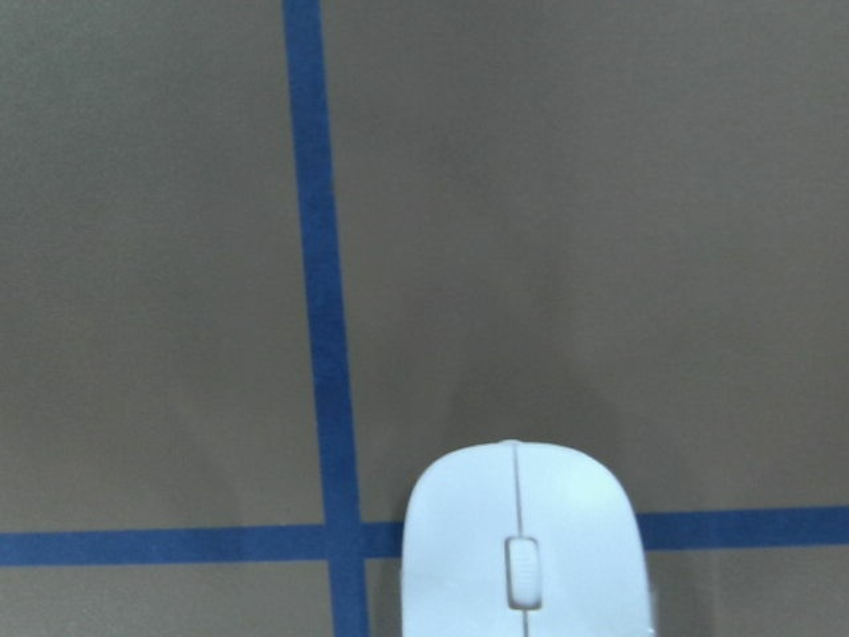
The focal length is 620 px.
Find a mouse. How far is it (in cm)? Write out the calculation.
Location: (523, 544)
Opposite edges: (402, 538), (640, 538)
Size in the image = 640 - 402 = 238 px
Actual size ≈ 5.3 cm
Depth = focal length · actual size / size in the image = 620 · 5.3 / 238 = 13.8 cm
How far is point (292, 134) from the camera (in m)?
0.16
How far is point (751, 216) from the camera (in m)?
0.15
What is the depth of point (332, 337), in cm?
16.3
